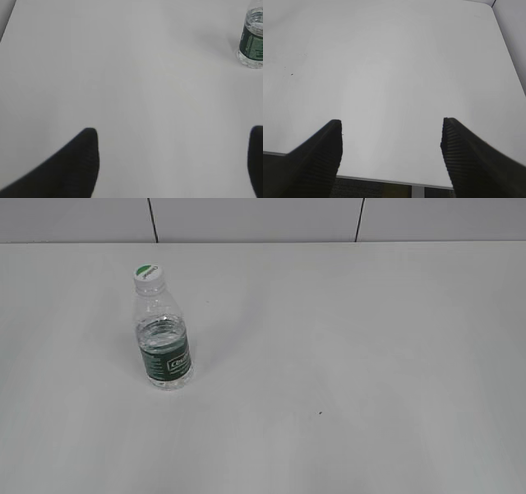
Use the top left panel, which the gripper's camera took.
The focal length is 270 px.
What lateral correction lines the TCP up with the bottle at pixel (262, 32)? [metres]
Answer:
right by 0.14 m
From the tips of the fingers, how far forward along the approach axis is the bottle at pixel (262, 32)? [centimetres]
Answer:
29 cm
